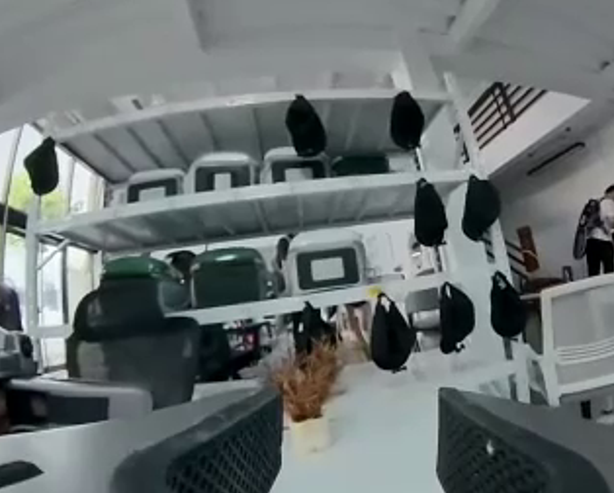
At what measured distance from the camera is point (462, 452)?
0.071 meters

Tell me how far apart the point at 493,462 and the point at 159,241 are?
1772 mm

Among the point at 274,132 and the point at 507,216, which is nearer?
the point at 274,132

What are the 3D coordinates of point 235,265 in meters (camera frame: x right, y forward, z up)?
(-0.280, 1.154, -0.072)

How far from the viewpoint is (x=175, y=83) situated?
1880mm

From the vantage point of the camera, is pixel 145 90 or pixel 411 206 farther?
pixel 145 90

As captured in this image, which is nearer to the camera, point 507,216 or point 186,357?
point 186,357

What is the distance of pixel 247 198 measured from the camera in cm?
107.8

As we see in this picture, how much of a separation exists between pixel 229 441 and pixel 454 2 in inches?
101.60

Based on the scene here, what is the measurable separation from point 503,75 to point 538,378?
238.6 cm

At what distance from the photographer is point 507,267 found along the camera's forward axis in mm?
1033

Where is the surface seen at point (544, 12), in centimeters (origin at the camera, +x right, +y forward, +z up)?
(175.6, 146.3, 184.8)

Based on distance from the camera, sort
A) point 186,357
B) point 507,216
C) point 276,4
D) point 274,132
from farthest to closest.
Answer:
point 507,216
point 276,4
point 274,132
point 186,357

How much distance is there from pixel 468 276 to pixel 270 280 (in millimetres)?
795

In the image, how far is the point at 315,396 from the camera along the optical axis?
2.070 feet

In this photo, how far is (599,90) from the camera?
1989 millimetres

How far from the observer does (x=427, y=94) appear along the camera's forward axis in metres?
1.200

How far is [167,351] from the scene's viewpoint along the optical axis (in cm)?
84.4

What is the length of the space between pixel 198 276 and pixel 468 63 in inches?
96.91

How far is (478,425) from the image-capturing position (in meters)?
0.065

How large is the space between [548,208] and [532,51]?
2.717 m

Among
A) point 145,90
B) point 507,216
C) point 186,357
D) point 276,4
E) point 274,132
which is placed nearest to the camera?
point 186,357

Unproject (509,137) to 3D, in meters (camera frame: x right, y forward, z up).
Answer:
(2.895, 3.529, 1.614)
